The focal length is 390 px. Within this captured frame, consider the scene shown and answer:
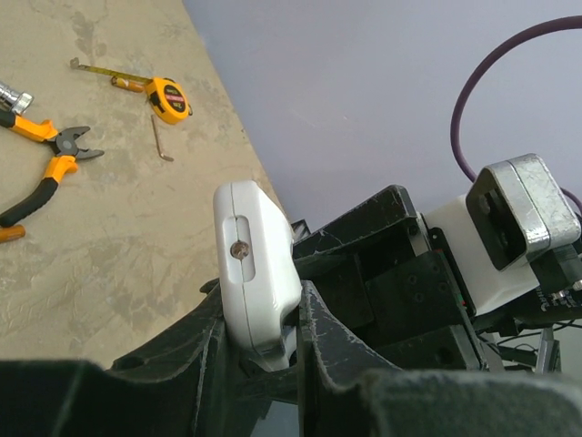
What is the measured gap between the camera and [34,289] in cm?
30.2

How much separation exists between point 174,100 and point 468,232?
440 mm

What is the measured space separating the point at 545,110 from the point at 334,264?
0.613 metres

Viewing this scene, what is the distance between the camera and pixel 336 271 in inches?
9.12

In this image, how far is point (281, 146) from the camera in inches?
30.68

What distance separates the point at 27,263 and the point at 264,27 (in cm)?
57.8

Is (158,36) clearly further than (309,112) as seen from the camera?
No

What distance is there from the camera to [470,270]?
0.196 meters

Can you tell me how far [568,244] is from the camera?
6.39 inches

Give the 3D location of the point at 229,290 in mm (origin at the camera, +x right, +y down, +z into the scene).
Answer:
(-16, 18, 100)

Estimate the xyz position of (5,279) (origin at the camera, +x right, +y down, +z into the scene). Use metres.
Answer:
(-0.212, 0.045, 0.286)

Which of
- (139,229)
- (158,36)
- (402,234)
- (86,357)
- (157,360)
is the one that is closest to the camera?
(157,360)

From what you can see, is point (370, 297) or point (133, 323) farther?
point (133, 323)

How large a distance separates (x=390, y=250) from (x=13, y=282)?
27.5cm

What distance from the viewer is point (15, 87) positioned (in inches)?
13.65

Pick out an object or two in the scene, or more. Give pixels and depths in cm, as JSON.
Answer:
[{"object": "tape measure", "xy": [170, 99], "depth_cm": 51.7}, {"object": "pliers", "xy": [66, 145], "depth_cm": 36.0}]

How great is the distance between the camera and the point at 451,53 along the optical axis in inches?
25.37

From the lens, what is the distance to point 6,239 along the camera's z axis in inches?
11.43
